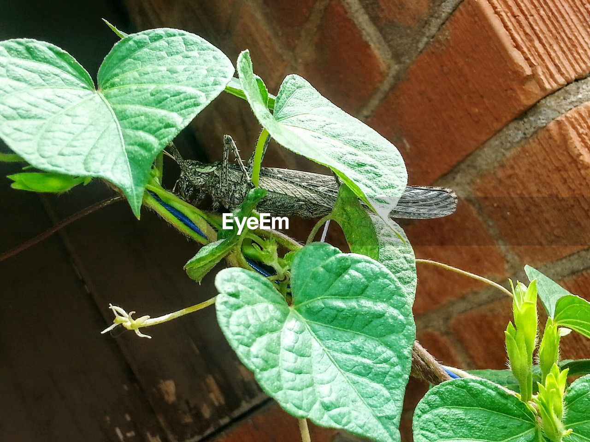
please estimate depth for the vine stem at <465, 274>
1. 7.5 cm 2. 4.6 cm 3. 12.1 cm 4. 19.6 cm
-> 3
